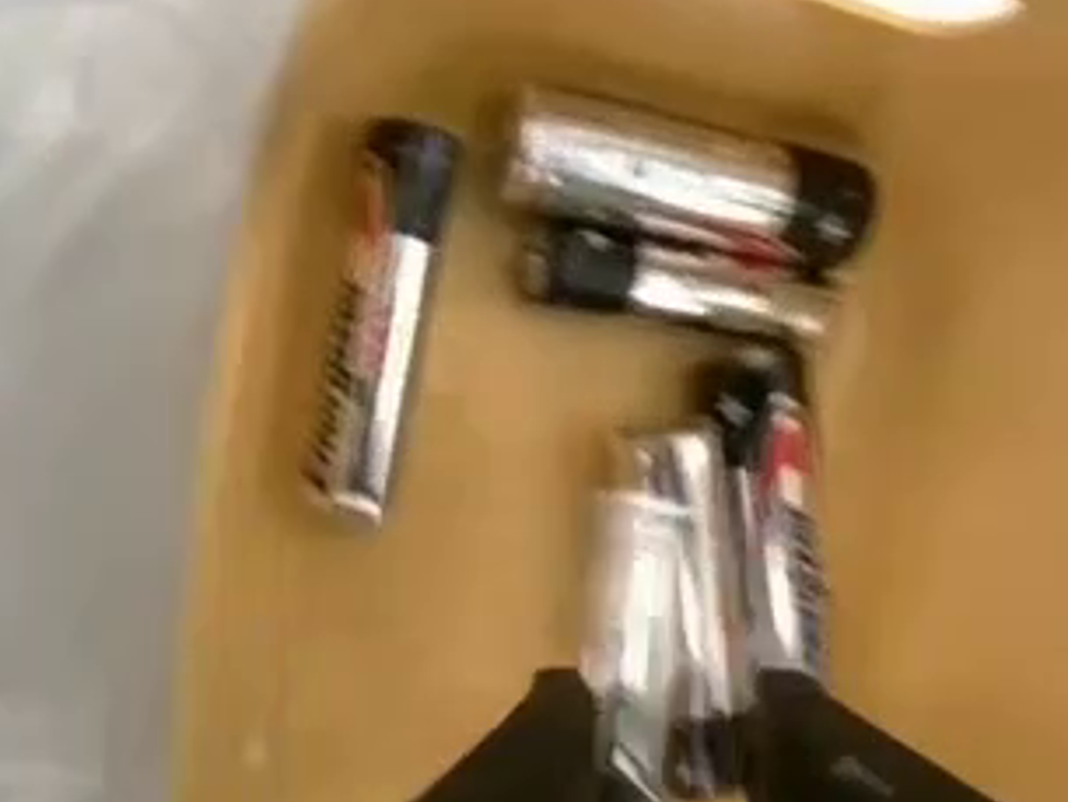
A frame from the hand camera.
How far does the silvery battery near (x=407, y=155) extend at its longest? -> 4.5 cm.
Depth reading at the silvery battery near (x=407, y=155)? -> 12.8 cm.
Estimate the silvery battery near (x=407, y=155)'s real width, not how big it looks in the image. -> 1.0 cm.
